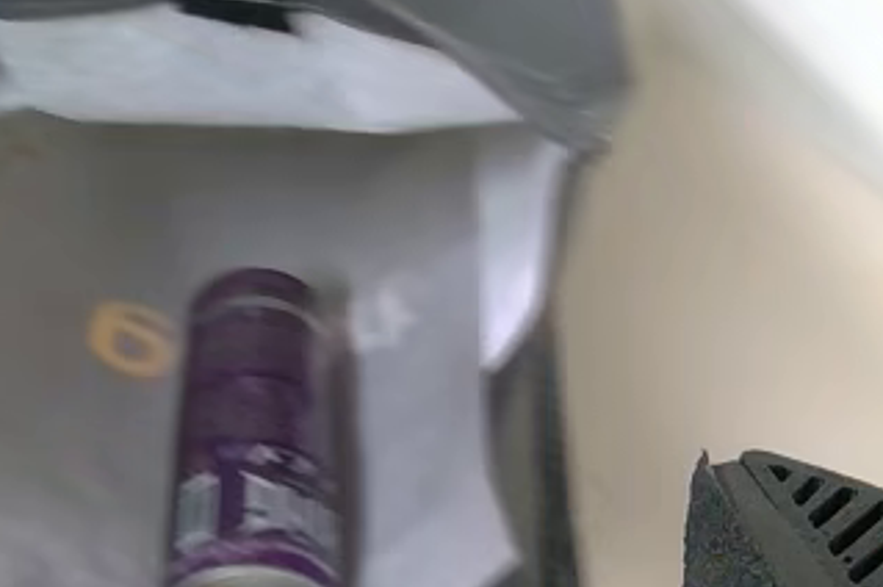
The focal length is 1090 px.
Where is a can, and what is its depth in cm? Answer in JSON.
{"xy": [253, 580], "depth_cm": 33.8}
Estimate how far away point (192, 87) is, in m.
0.250
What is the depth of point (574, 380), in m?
0.456
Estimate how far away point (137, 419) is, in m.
0.417
